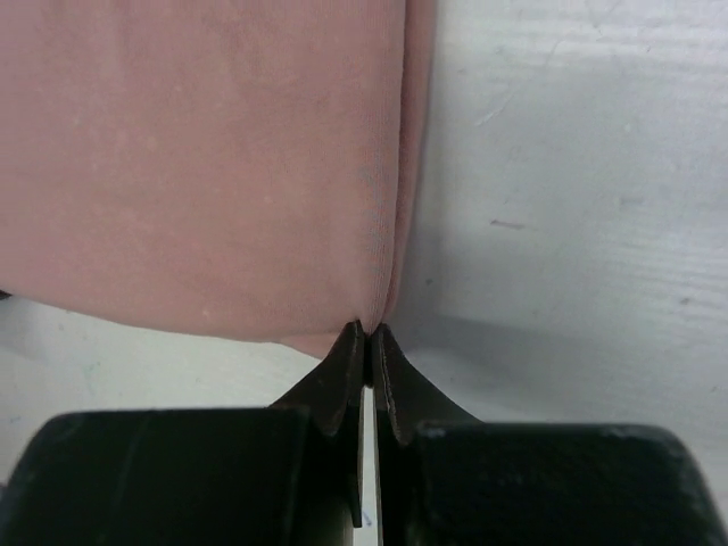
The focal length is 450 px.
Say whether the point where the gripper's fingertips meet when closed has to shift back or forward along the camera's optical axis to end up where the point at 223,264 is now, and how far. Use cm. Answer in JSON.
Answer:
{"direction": "forward", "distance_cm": 2.0}

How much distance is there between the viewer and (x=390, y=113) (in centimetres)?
13.0

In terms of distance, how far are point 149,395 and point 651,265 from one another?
0.234 metres

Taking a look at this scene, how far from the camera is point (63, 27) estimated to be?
0.166 metres

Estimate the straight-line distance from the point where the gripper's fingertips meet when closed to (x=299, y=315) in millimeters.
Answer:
30

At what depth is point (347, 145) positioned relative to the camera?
0.137 meters

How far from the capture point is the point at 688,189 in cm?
11.3

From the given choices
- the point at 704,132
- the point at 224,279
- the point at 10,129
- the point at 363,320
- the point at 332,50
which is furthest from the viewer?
the point at 10,129

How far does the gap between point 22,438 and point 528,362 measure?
351mm

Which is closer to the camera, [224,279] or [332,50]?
[332,50]

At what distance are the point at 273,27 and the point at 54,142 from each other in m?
0.117

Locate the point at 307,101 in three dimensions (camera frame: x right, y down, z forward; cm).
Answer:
(-2.0, -5.5, 13.7)

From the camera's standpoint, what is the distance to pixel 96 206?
0.186 metres

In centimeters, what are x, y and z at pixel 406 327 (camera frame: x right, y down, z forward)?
(1.2, 1.7, 15.9)

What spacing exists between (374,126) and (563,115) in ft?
0.171

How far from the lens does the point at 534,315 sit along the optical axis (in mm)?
140

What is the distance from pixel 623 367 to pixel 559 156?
0.218 feet

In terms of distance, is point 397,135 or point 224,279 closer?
point 397,135

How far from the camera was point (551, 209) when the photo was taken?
0.128 metres

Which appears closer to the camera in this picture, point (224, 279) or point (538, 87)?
point (538, 87)

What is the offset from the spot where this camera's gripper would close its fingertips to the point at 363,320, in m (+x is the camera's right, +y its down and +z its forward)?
(-0.002, -0.004, 0.002)

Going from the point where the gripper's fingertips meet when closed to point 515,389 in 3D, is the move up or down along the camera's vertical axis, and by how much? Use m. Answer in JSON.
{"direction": "down", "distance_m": 0.019}

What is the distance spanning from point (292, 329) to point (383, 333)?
1.93 inches

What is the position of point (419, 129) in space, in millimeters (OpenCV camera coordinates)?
(14, -45, 132)

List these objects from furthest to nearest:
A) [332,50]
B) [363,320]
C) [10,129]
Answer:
[10,129], [363,320], [332,50]

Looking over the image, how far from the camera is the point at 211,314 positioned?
0.179m

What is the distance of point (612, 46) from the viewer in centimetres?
11.0
